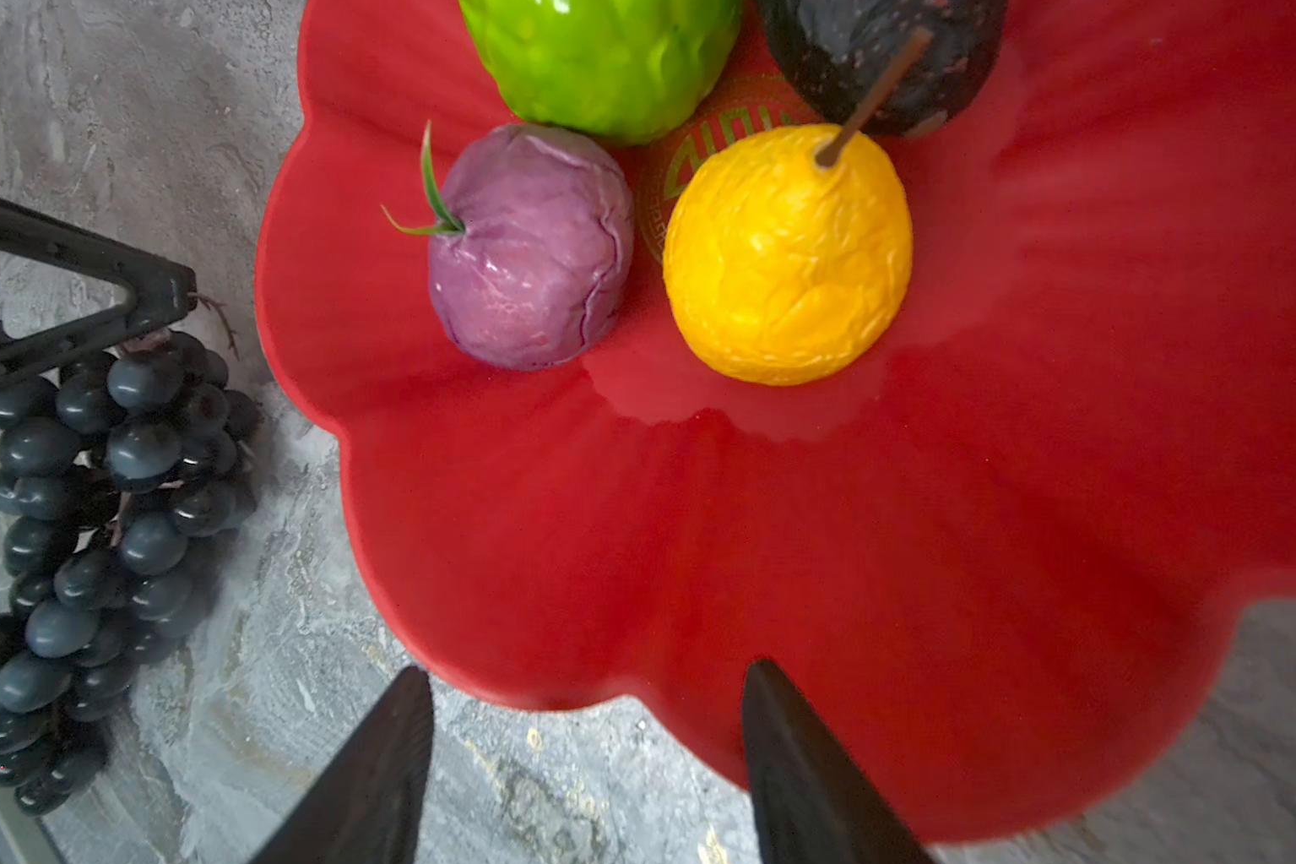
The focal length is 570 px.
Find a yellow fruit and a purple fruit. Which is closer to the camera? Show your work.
Yellow fruit: pixel (788, 239), depth ≈ 9.6 cm
Purple fruit: pixel (534, 200), depth ≈ 12.3 cm
Compare the depths: 9.6 < 12.3
Closer: yellow fruit
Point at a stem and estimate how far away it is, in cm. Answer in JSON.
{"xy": [918, 46], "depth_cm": 9.8}
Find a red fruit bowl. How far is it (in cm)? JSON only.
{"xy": [1120, 442], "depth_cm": 9.9}
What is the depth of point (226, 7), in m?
0.275
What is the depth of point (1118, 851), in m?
0.112
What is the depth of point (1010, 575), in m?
0.098
